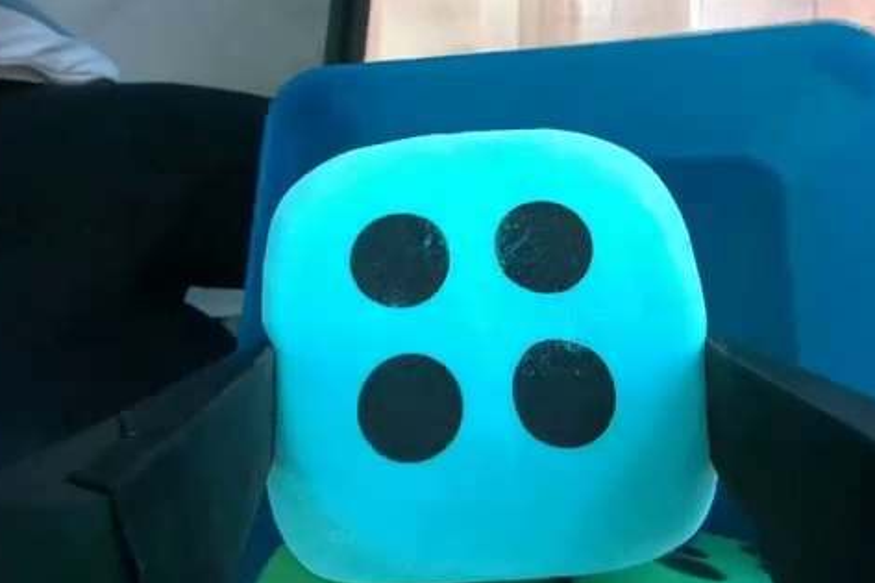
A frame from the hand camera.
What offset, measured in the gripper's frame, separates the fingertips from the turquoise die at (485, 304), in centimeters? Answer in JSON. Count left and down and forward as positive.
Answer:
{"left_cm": 0.3, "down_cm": -1.4, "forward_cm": -0.2}
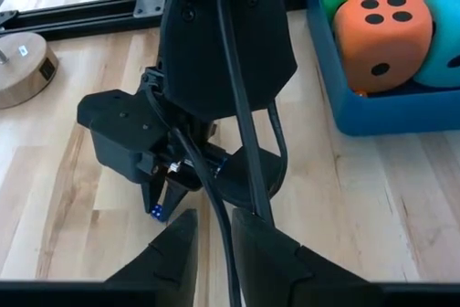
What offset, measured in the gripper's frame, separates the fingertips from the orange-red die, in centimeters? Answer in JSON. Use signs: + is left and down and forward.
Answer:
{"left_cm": -18.0, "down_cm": -8.6, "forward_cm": 22.3}
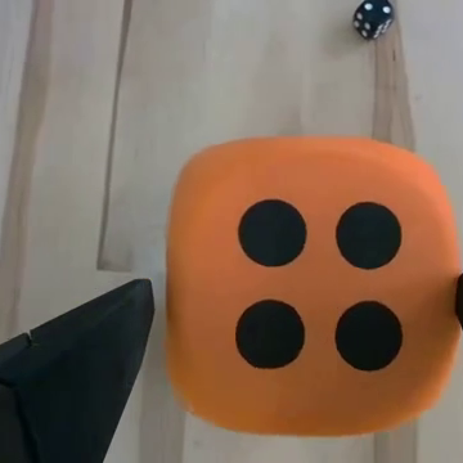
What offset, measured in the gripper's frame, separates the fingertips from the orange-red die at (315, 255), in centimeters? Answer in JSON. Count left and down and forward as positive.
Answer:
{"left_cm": 0.0, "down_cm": -1.2, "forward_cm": 0.2}
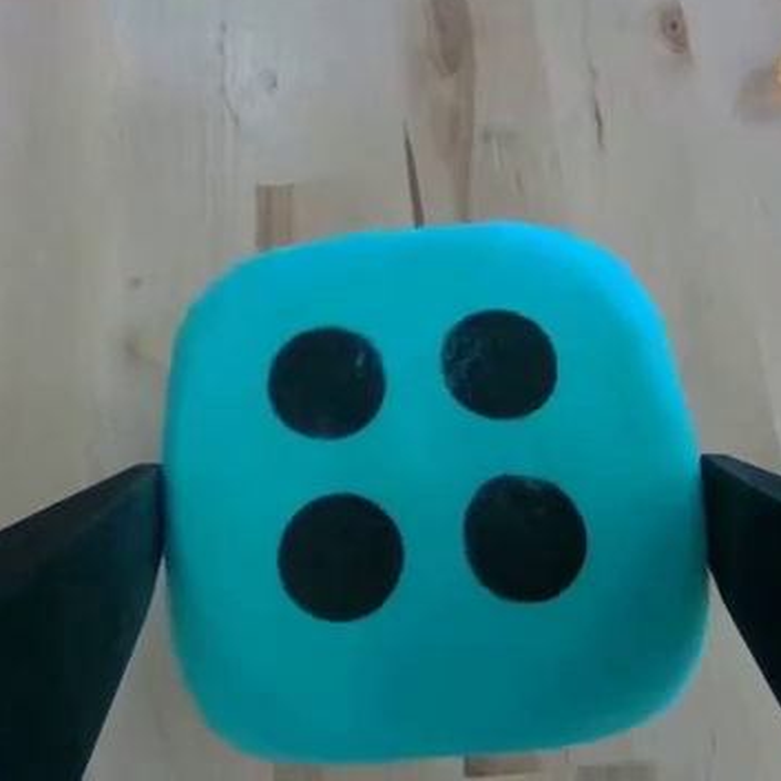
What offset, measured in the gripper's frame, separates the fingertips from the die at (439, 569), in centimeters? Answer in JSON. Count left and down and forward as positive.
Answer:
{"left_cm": 0.2, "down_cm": 0.3, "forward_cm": -1.3}
